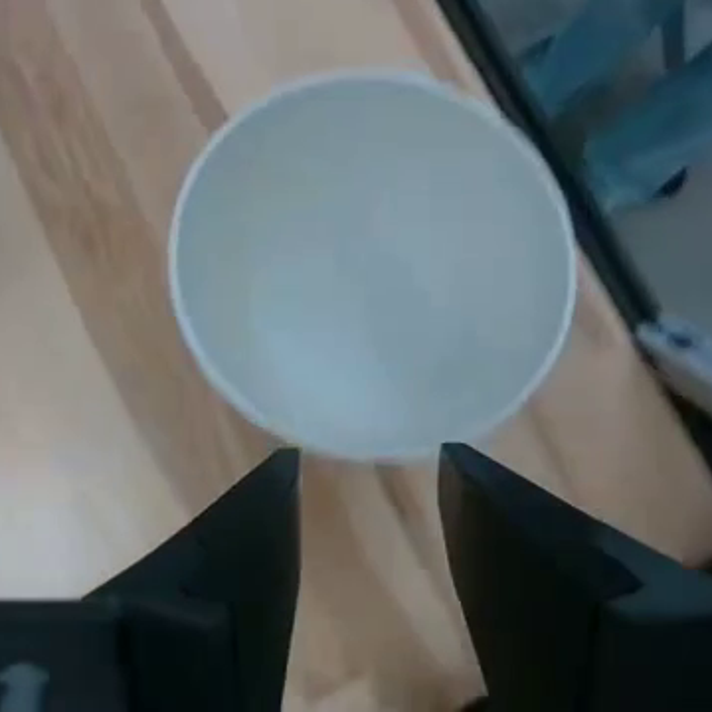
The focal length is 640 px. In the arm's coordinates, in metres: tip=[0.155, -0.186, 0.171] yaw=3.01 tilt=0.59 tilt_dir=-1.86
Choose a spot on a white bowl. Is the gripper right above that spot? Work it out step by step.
White bowl: pixel (374, 258)
Spot straight below the gripper: (290, 500)
Gap right in the picture ≈ 0.039 m
Gap up in the picture ≈ 0.114 m
Picture right, in the arm's axes = (cos(yaw), sin(yaw)) = (cos(3.01), sin(3.01)) = (-0.991, 0.131)
Picture up, in the arm's axes = (-sin(yaw), cos(yaw)) = (-0.131, -0.991)
Move = gap right × picture right + gap up × picture up = 0.039 × (-0.991, 0.131) + 0.114 × (-0.131, -0.991) = (-0.054, -0.108) m
Target = tip + move = (0.155, -0.186) + (-0.054, -0.108) = (0.101, -0.294) m
Length of the move = √((-0.054)² + (-0.108)²) = 0.121 m
Lined up (within 0.02 m)? 0.121 ≥ 0.02, so no
